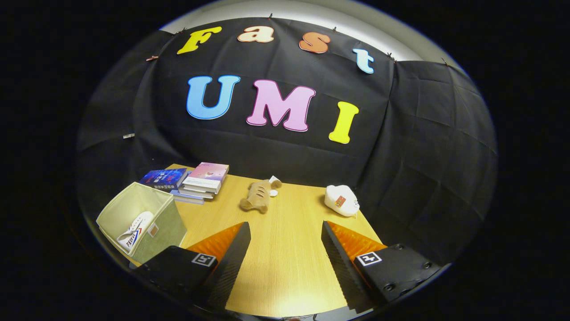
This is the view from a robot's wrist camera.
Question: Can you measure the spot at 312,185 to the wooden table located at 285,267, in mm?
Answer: Going straight from the spot at 312,185 to the wooden table located at 285,267 covers 688 millimeters.

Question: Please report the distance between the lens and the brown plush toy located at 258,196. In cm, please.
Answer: The brown plush toy located at 258,196 is at a depth of 59.0 centimeters.

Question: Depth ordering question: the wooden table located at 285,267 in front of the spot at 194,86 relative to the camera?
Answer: Yes.

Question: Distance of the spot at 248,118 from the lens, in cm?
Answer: The spot at 248,118 appears at a camera distance of 76.3 centimeters.

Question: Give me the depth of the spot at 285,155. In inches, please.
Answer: From the viewpoint of this photo, the spot at 285,155 is 34.1 inches away.

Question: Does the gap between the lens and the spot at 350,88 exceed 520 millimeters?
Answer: Yes.

